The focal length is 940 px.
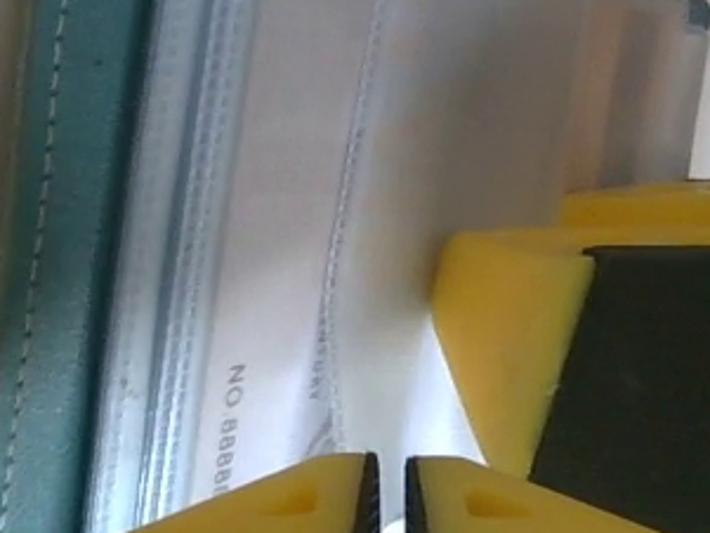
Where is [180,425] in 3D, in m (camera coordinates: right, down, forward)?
(-0.021, 0.019, 0.116)

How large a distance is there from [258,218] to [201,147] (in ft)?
0.042

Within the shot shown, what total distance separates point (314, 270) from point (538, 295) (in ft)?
0.097

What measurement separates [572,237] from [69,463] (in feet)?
0.237

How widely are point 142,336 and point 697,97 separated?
15.7 cm

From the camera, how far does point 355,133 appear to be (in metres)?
0.124

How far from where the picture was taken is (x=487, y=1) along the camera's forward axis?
137 mm

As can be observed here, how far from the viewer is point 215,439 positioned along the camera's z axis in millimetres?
120

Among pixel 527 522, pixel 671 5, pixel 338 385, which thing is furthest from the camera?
pixel 671 5

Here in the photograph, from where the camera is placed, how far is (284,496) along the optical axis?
0.084 meters

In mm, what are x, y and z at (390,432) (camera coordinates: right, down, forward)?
(6, 25, 148)

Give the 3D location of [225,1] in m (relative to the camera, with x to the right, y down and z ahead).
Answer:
(-0.015, -0.030, 0.103)

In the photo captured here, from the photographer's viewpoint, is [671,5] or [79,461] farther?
[671,5]

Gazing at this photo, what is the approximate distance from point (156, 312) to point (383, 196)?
3.9cm

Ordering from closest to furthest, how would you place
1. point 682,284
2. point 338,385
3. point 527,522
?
point 527,522 < point 682,284 < point 338,385

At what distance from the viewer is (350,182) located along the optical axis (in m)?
0.126

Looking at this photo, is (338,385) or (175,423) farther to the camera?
(338,385)

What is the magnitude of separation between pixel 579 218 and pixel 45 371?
98mm

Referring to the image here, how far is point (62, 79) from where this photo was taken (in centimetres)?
9.5

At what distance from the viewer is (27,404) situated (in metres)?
0.102

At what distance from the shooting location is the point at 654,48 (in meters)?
0.194

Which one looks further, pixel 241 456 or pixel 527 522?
pixel 241 456

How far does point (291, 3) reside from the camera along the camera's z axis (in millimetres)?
110
